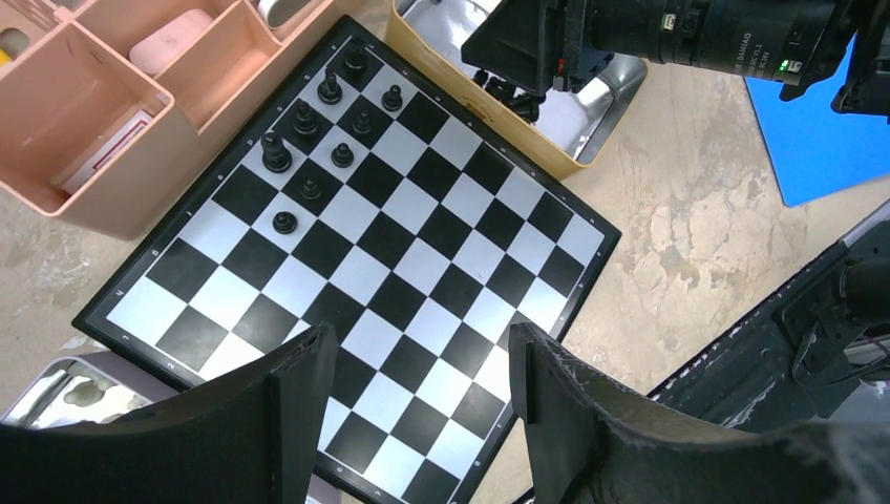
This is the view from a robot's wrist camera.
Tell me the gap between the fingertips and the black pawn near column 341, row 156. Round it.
8 inches.
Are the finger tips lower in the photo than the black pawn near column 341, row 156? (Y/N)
Y.
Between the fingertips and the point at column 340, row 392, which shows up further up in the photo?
The fingertips.
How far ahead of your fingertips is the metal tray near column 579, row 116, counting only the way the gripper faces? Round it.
11 inches.
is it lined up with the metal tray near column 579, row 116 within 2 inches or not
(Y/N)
N.
